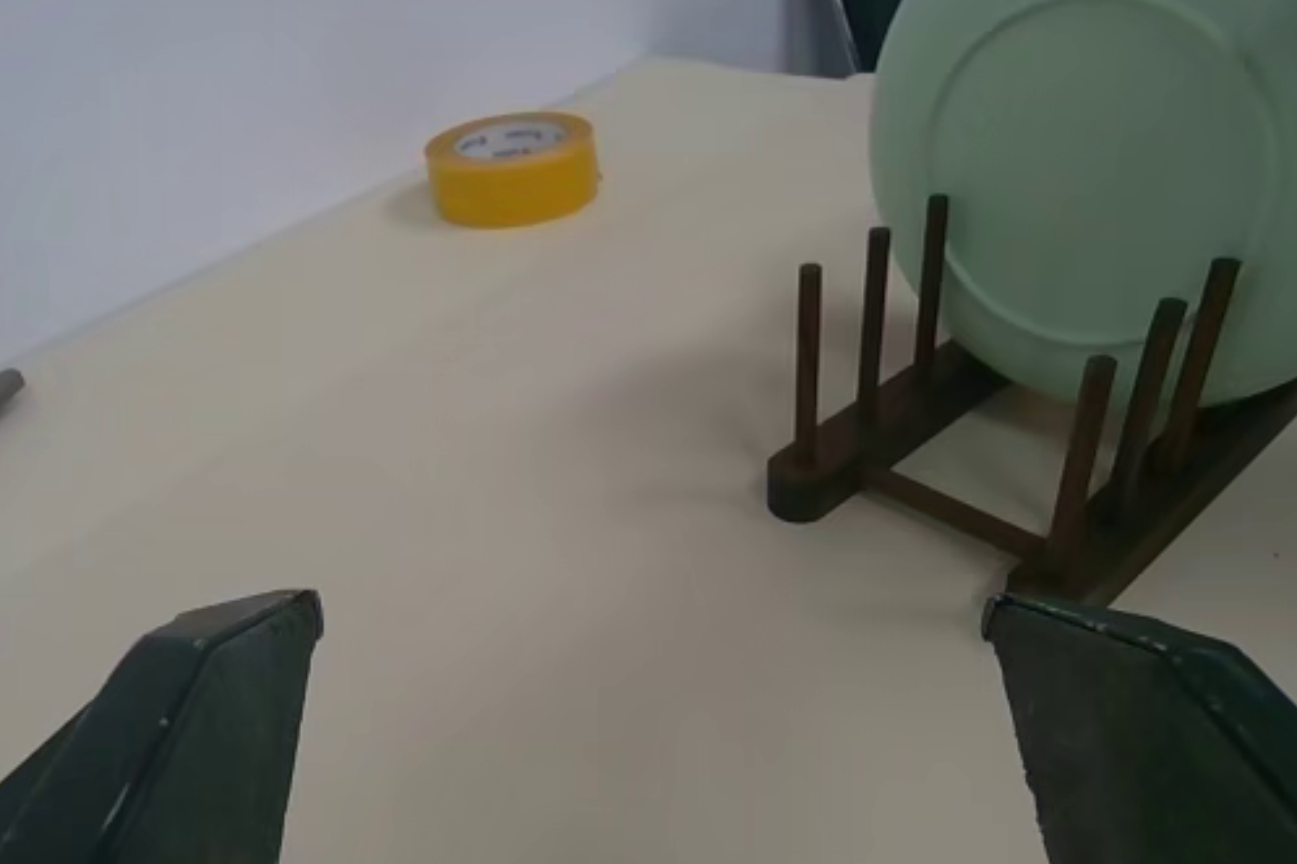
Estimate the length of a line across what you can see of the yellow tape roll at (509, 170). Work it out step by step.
Actual size: about 9.8 cm
Edge pixels: (432, 181), (595, 159)
Apparent size = sqrt((595 - 432)^2 + (181 - 159)^2) = 164 px
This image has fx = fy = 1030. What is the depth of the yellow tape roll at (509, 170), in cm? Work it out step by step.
Distance = focal length * actual size / apparent size = 1030 * 9.8 / 164 = 61.5 cm
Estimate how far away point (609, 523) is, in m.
0.373
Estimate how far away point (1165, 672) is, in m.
0.077
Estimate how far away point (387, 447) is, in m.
0.430
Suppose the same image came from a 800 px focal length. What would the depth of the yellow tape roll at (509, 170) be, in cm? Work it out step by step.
Distance = focal length * actual size / apparent size = 800 * 9.8 / 164 = 47.8 cm
